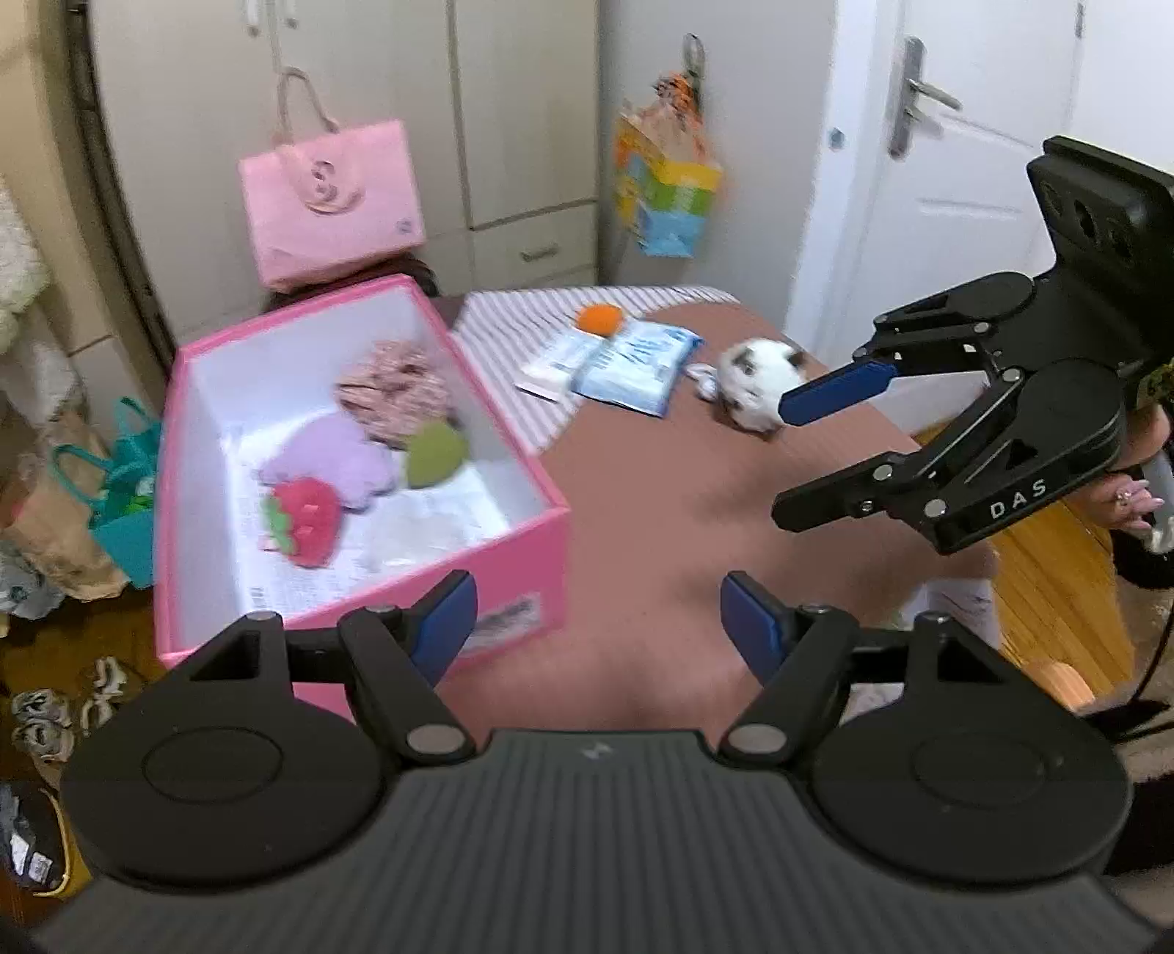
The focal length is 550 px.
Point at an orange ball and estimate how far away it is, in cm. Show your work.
Location: (600, 320)
Edges: (577, 312), (622, 325)
Size in the image = √((622 - 577)² + (325 - 312)²) = 47 px
Physical size ≈ 4.4 cm
Distance = focal length · physical size / size in the image = 550 · 4.4 / 47 = 51.5 cm
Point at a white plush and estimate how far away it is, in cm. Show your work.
Location: (756, 382)
Edges: (727, 412), (766, 338)
Size in the image = √((766 - 727)² + (412 - 338)²) = 84 px
Physical size ≈ 6.7 cm
Distance = focal length · physical size / size in the image = 550 · 6.7 / 84 = 43.9 cm
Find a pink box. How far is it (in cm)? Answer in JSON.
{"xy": [514, 558], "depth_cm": 24.4}
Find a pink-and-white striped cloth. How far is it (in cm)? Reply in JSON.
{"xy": [514, 323], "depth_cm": 56.8}
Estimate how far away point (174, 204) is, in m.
0.710
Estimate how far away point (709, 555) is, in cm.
35.6
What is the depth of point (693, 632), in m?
0.315
